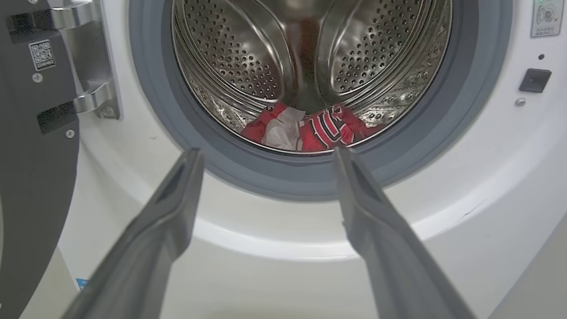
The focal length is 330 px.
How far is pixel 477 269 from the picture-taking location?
437mm

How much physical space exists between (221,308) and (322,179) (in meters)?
0.27

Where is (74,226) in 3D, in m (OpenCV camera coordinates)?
(-0.259, 0.083, 0.407)

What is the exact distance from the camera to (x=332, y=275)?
17.68 inches

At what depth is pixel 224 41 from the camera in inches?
26.59

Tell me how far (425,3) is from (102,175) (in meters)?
0.64

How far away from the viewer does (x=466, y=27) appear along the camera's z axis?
304 millimetres

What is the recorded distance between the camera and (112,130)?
1.146 feet

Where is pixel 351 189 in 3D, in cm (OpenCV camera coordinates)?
(1.8, 0.8, 9.0)

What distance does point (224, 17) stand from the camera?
2.117ft

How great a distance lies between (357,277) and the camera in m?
0.45

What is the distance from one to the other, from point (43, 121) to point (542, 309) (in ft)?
2.86

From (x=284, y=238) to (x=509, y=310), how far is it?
0.52 m

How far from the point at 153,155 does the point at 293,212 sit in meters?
0.18

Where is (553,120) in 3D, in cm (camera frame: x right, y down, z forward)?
(26.1, -3.8, 32.1)

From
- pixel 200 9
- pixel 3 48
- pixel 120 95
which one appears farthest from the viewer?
pixel 200 9

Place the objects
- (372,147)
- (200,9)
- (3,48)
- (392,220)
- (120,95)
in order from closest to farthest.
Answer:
(392,220)
(3,48)
(120,95)
(372,147)
(200,9)

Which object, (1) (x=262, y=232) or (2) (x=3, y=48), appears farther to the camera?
(1) (x=262, y=232)

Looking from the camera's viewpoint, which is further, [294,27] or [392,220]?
[294,27]

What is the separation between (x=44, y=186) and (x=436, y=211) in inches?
15.95

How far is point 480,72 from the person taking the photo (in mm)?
302

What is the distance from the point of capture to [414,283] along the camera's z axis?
0.212 ft

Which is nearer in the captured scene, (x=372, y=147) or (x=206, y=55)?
(x=372, y=147)
